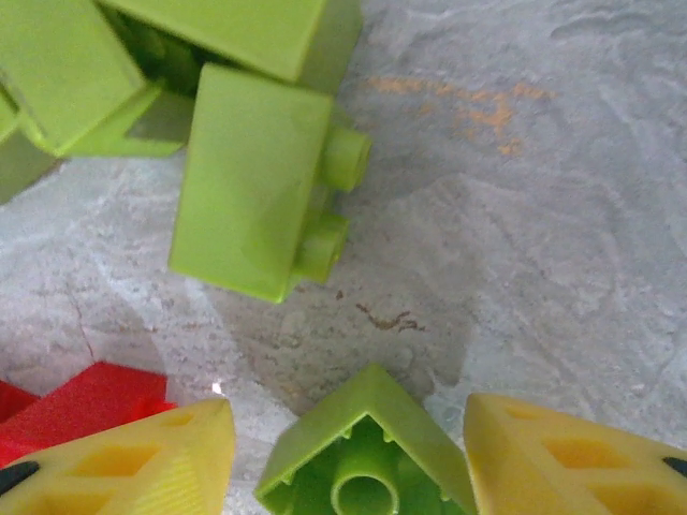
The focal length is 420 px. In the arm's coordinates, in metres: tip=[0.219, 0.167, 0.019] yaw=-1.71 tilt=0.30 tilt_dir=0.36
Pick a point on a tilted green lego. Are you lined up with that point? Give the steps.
Tilted green lego: at (322, 440)
Where the gripper would land: (349, 416)
Offset right in the picture: about -0.003 m
Offset up in the picture: about 0.003 m
Picture right, in the arm's axes = (cos(yaw), sin(yaw)) = (cos(-1.71), sin(-1.71)) = (-0.139, -0.990)
Picture up, in the arm's axes = (-sin(yaw), cos(yaw)) = (0.990, -0.139)
Move = offset right * picture right + offset up * picture up = -0.003 * (-0.139, -0.990) + 0.003 * (0.990, -0.139) = (0.003, 0.003) m
Target = tip + move = (0.219, 0.167) + (0.003, 0.003) = (0.222, 0.170) m
Distance to move = sqrt(0.003^2 + 0.003^2) = 0.004 m
Lined up (within 0.02 m)? 0.004 < 0.02, so yes
